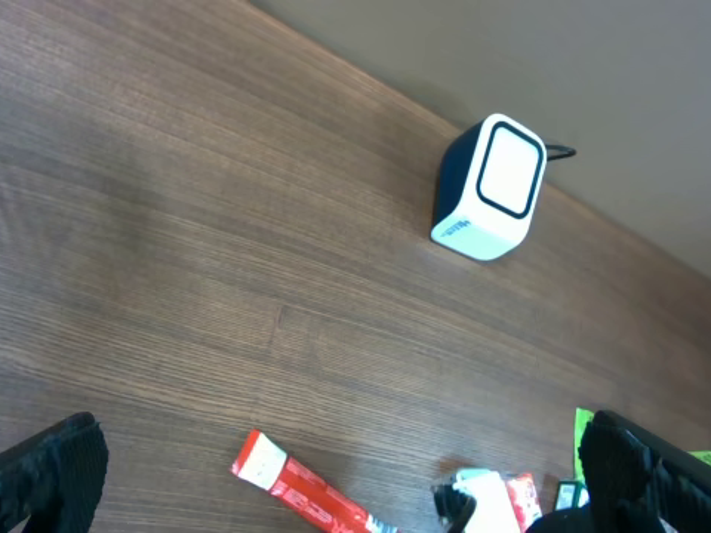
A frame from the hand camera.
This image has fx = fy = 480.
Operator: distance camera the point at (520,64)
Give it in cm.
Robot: 49.0
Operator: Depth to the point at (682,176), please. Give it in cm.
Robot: 59.6
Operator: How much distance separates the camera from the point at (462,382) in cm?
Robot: 46.7
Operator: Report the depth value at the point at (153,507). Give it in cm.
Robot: 30.5
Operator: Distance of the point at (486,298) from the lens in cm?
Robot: 51.6
